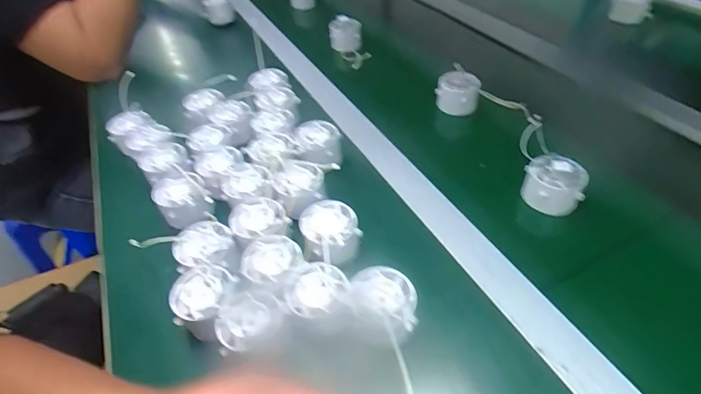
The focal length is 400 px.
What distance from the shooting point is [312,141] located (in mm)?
442

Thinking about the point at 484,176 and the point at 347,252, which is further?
the point at 484,176

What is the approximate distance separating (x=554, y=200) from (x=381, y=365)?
0.740 ft

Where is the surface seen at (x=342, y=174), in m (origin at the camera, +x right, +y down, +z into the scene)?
(-0.009, -0.025, 0.453)

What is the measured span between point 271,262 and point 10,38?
2.018 feet

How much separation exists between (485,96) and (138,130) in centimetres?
43.7

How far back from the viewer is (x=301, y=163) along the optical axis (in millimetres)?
409

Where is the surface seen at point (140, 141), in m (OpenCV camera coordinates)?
(-0.254, -0.067, 0.478)

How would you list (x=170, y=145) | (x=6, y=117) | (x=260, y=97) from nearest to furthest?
(x=170, y=145) < (x=260, y=97) < (x=6, y=117)

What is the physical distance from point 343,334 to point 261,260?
94 mm

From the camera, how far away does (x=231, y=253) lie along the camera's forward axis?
345 mm

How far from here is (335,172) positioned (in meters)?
0.448

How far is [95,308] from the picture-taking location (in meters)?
0.735

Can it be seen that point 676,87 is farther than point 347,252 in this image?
Yes

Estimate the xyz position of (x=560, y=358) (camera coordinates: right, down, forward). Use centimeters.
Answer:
(15.3, 11.8, 28.8)

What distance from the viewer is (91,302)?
0.748 metres

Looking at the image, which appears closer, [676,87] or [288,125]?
[288,125]

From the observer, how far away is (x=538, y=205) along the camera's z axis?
1.270 ft

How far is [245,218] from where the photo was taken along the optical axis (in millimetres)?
369

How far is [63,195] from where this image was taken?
770mm

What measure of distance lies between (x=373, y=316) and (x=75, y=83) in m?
0.648

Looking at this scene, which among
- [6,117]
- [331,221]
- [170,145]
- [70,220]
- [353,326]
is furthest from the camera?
[70,220]

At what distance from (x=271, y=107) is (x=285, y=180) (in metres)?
0.139
